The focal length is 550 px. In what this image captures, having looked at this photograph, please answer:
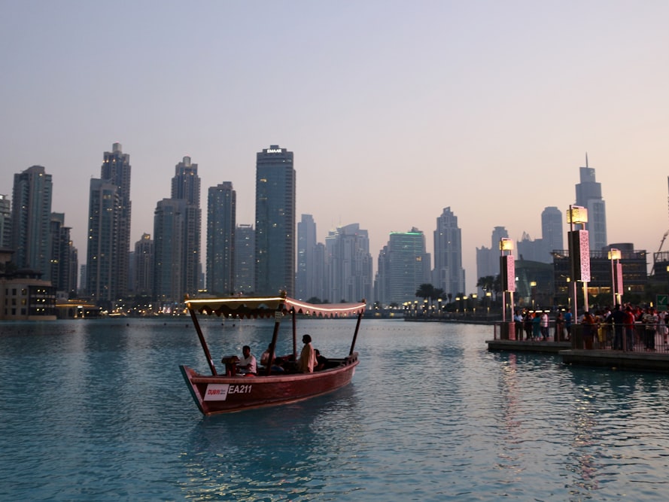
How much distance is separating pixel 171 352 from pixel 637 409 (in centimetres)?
4241

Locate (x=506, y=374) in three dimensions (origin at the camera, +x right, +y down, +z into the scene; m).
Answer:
(8.64, 6.19, 27.56)

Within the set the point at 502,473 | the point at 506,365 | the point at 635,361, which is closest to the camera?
the point at 502,473

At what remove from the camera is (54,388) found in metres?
26.2

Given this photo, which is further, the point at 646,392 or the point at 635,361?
the point at 635,361

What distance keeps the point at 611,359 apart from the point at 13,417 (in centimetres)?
2542

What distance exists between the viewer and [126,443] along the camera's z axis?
14310 mm

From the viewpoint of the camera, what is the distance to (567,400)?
19.3m

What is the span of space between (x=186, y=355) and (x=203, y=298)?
104 ft

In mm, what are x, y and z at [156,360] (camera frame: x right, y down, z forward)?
(-13482, 8300, 42325)

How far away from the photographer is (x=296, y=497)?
973 cm

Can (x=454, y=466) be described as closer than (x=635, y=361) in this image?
Yes

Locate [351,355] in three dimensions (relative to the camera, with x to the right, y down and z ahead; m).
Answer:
(0.79, 4.73, 24.99)

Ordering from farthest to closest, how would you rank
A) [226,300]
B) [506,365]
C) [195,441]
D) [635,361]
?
[506,365]
[635,361]
[226,300]
[195,441]

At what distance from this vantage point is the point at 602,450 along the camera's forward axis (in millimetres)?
12396

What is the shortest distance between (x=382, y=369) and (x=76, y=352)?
32.8 metres

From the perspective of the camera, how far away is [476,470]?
36.7 ft

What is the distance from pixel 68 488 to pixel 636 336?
24.9 m

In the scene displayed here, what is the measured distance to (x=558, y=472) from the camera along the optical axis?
10.8m

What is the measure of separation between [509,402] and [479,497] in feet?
34.0

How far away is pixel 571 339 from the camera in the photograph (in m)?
29.9

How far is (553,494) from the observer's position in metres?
9.55

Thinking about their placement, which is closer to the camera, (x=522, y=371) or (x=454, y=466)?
(x=454, y=466)
